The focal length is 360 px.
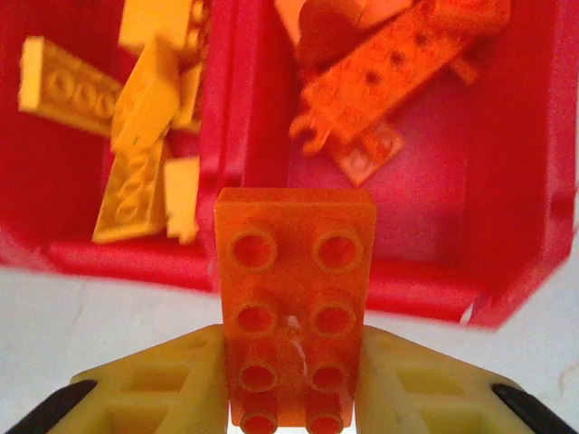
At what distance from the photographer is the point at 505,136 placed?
0.147 metres

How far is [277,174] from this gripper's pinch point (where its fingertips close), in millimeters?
100

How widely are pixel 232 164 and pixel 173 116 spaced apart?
0.078 m

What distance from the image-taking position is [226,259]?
72 mm

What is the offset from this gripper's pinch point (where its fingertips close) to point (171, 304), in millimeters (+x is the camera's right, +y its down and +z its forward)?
(-74, 21, 128)

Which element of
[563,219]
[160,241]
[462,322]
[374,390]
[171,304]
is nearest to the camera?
[374,390]

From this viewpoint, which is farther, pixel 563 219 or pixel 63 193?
pixel 63 193

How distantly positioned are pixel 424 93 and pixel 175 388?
0.610 feet

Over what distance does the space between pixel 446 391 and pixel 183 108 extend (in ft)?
0.570

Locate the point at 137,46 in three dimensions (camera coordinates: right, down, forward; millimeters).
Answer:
(-81, -92, 190)

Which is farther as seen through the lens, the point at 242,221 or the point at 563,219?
the point at 563,219

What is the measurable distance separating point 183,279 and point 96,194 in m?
0.092

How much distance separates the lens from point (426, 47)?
162mm

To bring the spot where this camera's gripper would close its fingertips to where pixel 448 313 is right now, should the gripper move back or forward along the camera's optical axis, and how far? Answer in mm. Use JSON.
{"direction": "forward", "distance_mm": 64}

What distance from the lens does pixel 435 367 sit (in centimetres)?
7.1

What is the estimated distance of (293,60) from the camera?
0.579 feet

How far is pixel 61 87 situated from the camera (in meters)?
0.176

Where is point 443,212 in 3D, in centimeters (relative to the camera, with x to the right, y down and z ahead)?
(8.4, -0.3, 19.1)

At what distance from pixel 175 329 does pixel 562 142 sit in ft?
0.702

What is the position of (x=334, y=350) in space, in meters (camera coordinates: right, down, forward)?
(0.011, 0.030, 0.080)

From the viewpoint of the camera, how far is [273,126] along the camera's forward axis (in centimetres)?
15.9

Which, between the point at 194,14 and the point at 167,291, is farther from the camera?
the point at 167,291

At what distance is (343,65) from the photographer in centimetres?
16.0

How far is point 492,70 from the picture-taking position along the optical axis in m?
0.163

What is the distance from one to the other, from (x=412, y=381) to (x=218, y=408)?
40 millimetres

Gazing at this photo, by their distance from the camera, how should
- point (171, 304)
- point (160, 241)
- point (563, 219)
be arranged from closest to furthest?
1. point (563, 219)
2. point (160, 241)
3. point (171, 304)

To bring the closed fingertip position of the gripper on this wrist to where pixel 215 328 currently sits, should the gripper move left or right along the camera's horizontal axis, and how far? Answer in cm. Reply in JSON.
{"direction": "left", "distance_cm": 1.9}
